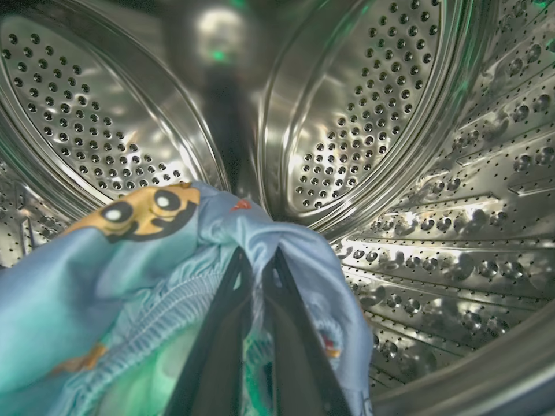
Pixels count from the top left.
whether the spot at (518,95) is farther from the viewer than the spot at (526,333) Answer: yep
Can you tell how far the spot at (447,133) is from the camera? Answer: approximately 30.7 centimetres
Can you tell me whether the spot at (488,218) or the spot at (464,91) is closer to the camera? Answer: the spot at (488,218)
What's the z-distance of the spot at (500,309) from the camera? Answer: approximately 20.0 centimetres
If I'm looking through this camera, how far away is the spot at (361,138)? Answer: approximately 34.0 centimetres
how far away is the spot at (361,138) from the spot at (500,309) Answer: approximately 21.5 centimetres
